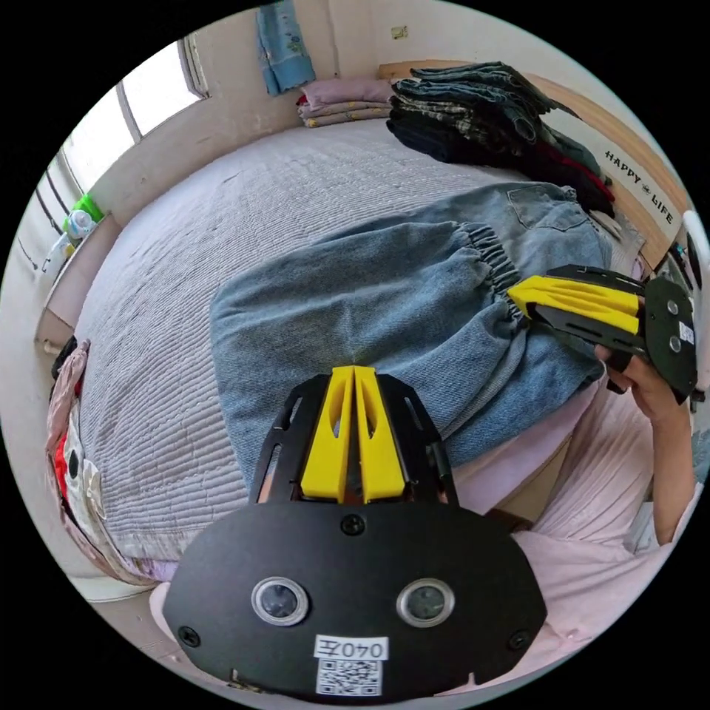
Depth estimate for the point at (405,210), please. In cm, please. 26.8
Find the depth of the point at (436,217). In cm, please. 20.8
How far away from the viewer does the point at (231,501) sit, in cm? 14.5
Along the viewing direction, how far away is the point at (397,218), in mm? 212
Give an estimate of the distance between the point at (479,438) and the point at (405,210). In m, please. 0.321
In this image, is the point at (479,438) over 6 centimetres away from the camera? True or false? True.
